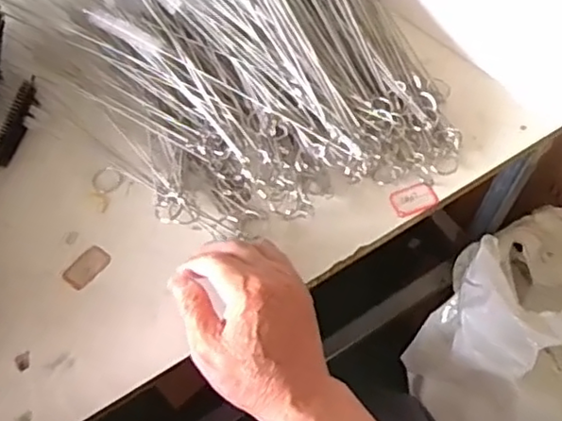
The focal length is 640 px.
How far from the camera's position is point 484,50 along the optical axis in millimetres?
605

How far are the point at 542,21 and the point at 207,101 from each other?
0.319 metres

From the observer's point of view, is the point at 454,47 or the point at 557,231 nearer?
the point at 454,47

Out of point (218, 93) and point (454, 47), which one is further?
point (454, 47)

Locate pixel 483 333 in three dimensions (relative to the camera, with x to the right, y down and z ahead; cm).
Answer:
(21.1, 12.8, 67.6)

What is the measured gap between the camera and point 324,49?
55.5 cm

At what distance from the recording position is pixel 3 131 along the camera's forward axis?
550 mm

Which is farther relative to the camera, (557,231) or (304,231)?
(557,231)

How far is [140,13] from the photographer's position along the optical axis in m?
0.592

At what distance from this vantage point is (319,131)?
21.34 inches

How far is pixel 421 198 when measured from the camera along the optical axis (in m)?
0.534

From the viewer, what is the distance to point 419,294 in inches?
40.39

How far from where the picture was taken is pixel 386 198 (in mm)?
533

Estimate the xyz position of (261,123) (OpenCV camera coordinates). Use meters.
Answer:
(-0.017, -0.075, 0.543)

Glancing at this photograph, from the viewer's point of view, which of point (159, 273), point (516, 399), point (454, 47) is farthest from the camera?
point (516, 399)

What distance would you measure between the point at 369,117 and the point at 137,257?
223mm

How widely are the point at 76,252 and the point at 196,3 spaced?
0.806 ft

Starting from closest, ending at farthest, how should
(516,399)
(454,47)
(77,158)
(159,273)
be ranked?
(159,273), (77,158), (454,47), (516,399)

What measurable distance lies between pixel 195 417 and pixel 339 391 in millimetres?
585

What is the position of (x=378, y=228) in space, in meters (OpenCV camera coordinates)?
(0.079, 0.014, 0.521)

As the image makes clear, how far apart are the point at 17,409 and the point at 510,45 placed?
518 mm

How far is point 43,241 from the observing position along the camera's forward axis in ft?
1.701

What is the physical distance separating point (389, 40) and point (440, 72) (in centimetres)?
6.3
